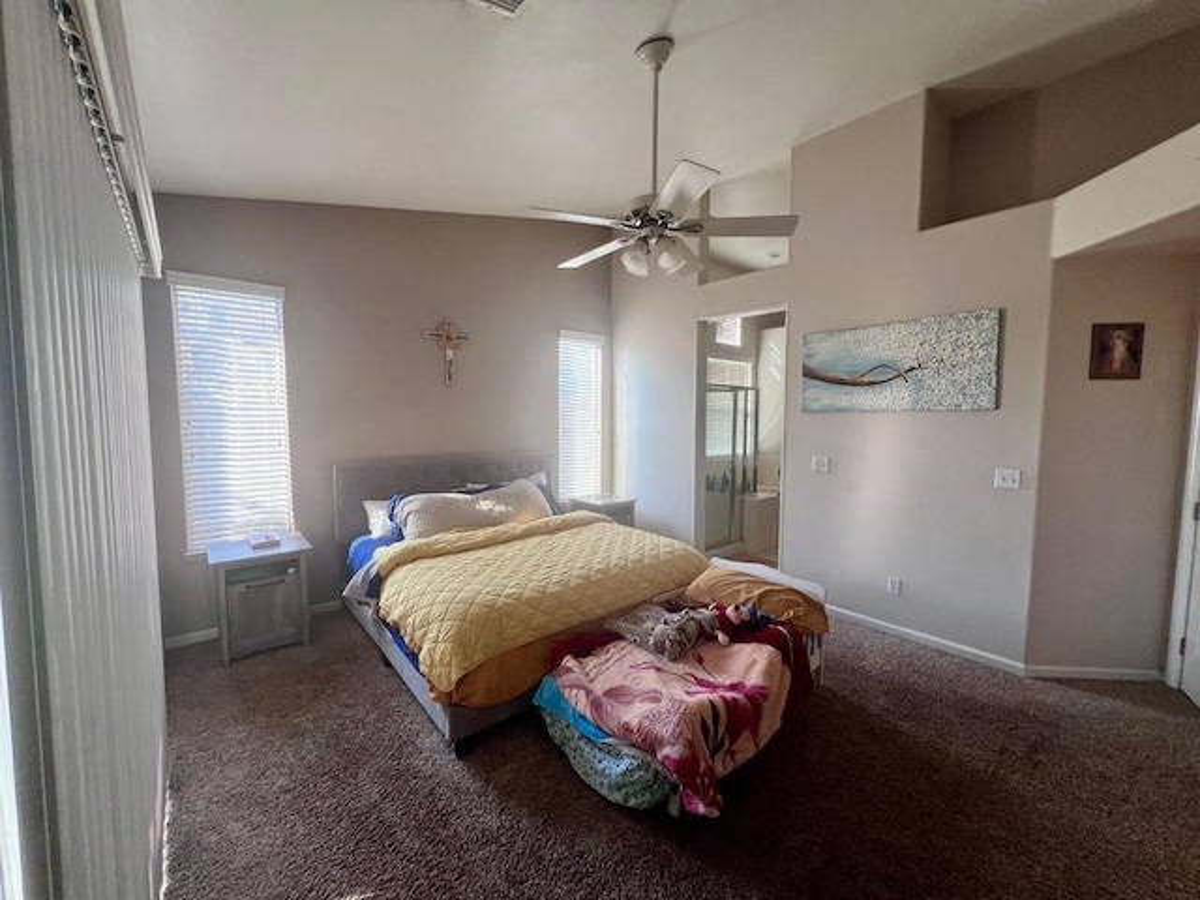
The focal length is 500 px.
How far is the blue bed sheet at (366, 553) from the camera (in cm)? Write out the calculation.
Edge pixels: (347, 574), (395, 536)
True span: about 40.7 cm
Span in the image = sqrt((395 - 347)^2 + (574 - 536)^2) = 61 px
Distance from the camera = focal length * true span / span in the image = 500 * 40.7 / 61 = 333.6 cm
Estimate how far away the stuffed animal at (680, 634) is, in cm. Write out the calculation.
Edge pixels: (650, 650), (718, 613)
True span: about 34.3 cm
Span in the image = sqrt((718 - 650)^2 + (650 - 613)^2) = 77 px
Distance from the camera = focal length * true span / span in the image = 500 * 34.3 / 77 = 222.7 cm
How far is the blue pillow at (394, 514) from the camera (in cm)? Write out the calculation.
Edge pixels: (400, 494), (396, 540)
True span: about 32.1 cm
Span in the image = sqrt((400 - 396)^2 + (540 - 494)^2) = 46 px
Distance from the camera = focal length * true span / span in the image = 500 * 32.1 / 46 = 348.9 cm
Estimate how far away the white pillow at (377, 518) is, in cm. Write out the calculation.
Edge pixels: (377, 500), (377, 537)
True span: about 26.3 cm
Span in the image = 537 - 500 = 37 px
Distance from the camera = focal length * true span / span in the image = 500 * 26.3 / 37 = 355.4 cm
